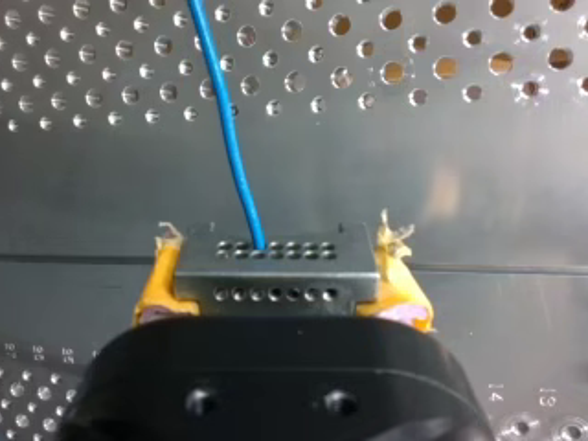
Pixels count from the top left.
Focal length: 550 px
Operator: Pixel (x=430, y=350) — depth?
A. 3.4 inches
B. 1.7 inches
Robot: A.
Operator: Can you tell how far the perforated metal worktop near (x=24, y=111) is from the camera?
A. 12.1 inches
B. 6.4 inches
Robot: A.
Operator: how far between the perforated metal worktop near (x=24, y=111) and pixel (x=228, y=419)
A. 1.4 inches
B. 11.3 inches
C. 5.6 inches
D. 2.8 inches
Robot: B.
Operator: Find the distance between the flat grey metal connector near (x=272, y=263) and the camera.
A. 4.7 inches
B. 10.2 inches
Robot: A.
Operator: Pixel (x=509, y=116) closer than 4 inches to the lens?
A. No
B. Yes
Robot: A.
